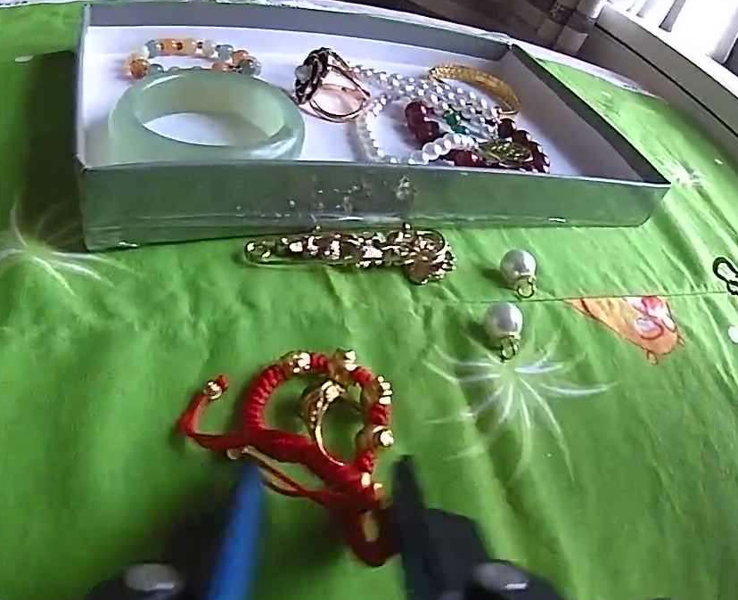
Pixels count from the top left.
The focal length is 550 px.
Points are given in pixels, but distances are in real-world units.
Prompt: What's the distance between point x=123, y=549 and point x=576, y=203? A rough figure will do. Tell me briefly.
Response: 0.23 meters

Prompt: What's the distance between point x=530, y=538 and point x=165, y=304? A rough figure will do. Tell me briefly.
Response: 0.13 meters

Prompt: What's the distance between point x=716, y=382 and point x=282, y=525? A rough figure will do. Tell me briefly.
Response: 0.21 meters

